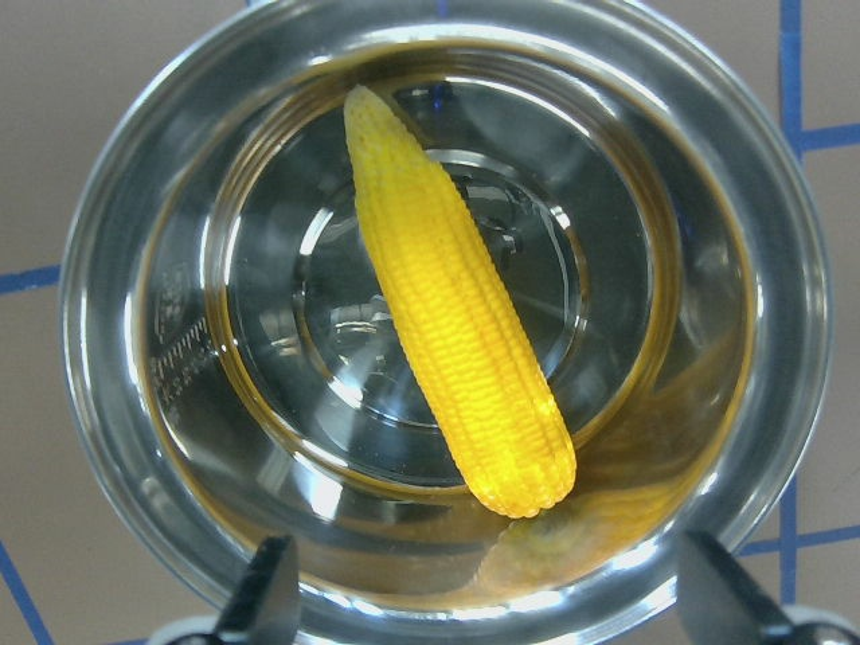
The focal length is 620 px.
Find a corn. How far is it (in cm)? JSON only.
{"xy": [466, 348], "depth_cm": 23.3}
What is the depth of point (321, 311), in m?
0.287
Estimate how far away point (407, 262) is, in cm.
22.6
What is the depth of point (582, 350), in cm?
28.6
